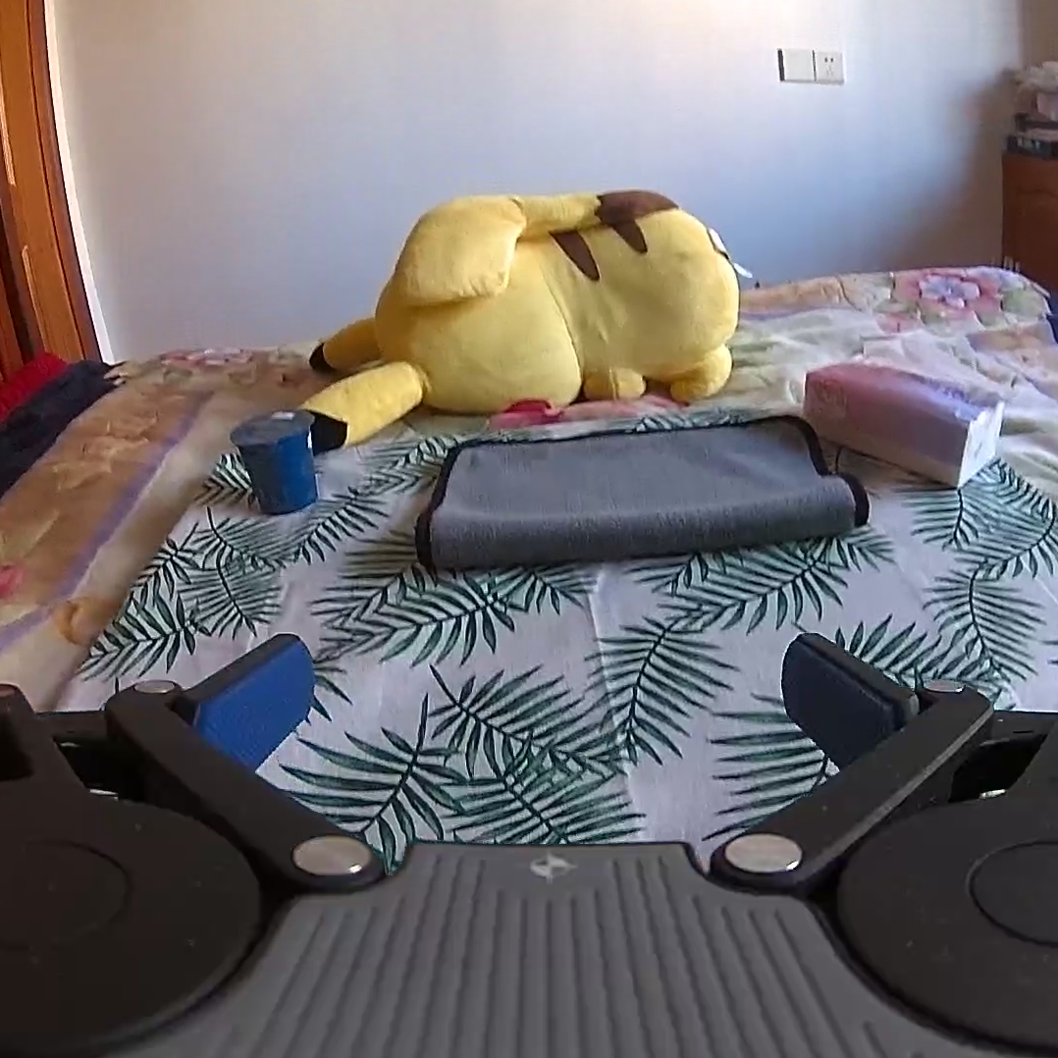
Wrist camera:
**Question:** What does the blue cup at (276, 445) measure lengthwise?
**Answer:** About 8.0 centimetres

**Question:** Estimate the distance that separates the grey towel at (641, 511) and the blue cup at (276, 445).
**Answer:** About 27.7 centimetres

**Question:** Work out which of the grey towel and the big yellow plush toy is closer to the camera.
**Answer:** The grey towel

